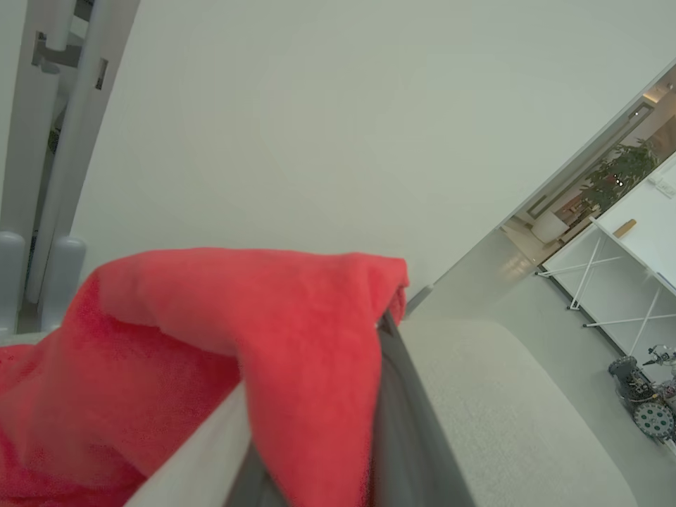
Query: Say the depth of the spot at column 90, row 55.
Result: 36.0 cm.
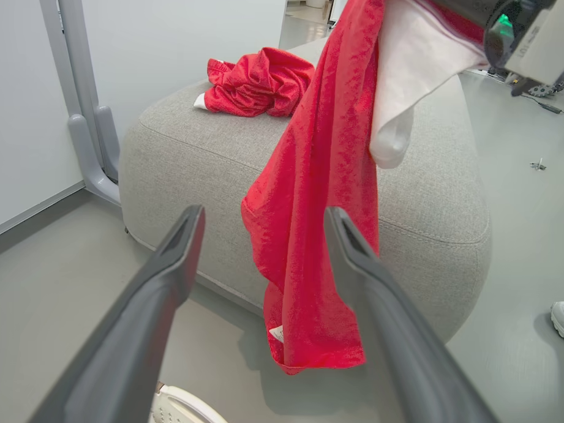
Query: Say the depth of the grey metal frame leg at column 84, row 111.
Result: 63.1 cm.
